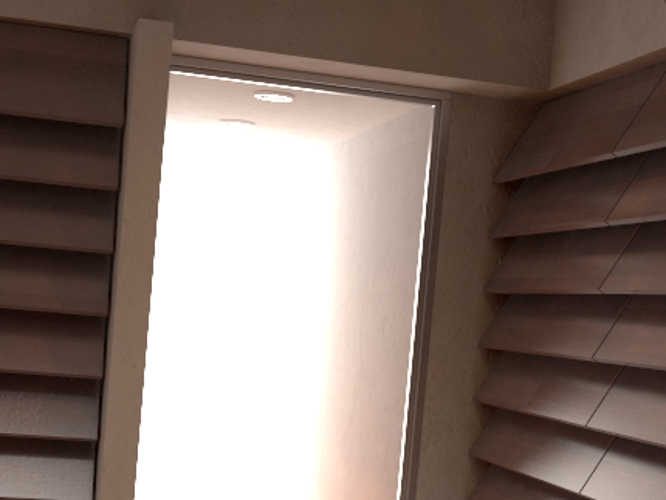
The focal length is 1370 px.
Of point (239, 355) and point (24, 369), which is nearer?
point (24, 369)

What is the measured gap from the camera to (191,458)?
4544 mm

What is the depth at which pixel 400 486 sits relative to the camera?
4700 mm

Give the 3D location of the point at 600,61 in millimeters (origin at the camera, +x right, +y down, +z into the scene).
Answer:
(802, -563, 4163)

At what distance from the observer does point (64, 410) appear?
4.14m

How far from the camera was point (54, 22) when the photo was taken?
4210 mm

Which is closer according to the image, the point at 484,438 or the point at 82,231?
the point at 82,231

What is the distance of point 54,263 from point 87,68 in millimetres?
600

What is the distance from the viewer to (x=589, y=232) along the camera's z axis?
416 centimetres

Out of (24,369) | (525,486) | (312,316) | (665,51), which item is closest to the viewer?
(665,51)

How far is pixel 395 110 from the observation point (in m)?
4.73

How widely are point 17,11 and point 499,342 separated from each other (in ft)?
6.03

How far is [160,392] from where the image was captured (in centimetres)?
453

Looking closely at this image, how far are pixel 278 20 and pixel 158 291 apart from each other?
96cm

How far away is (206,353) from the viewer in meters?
4.57

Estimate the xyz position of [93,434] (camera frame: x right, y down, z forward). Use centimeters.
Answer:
(-72, 56, 412)

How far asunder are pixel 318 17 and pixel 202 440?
1.42m

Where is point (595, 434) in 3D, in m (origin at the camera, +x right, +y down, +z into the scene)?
(0.76, 0.53, 3.92)

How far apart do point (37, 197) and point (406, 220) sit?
4.15 feet

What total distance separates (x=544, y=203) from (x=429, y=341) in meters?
0.65

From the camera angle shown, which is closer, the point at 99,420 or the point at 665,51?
the point at 665,51

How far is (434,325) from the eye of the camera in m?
4.71

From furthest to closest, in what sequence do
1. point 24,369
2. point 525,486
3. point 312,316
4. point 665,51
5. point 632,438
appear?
point 312,316
point 525,486
point 24,369
point 665,51
point 632,438
